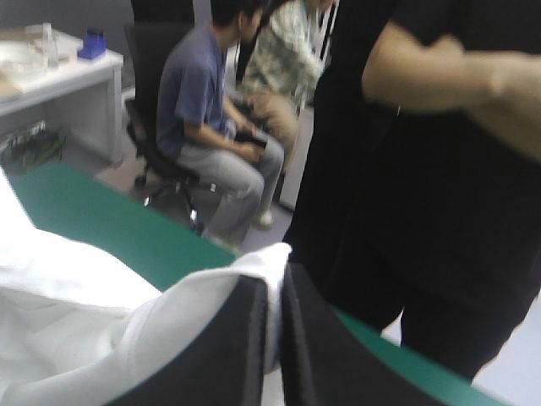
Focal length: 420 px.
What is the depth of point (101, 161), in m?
2.405
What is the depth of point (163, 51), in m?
1.757
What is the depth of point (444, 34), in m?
0.609
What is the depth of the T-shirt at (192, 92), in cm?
159.3
